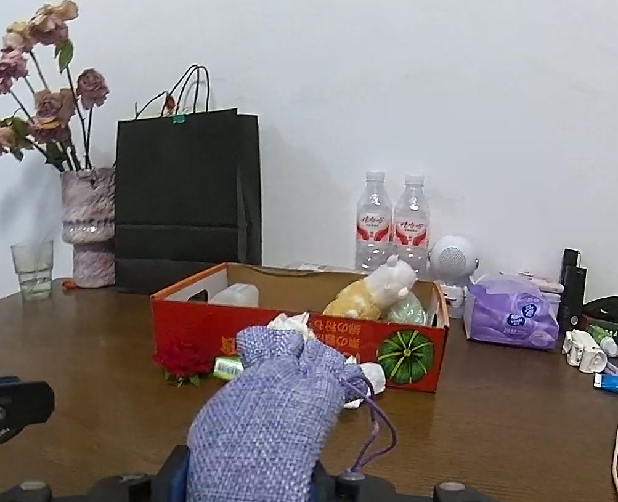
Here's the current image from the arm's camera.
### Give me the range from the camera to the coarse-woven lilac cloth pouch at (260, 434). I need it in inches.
Its depth is about 4.4 in.

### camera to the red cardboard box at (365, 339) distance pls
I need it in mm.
Somewhere near 455 mm.

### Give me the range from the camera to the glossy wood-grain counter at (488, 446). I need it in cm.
The depth is 35.1 cm.

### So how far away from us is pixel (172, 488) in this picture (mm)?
About 90 mm.

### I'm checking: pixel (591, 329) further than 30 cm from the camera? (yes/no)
yes

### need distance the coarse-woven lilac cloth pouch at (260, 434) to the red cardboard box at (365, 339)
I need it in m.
About 0.353 m, straight-line.

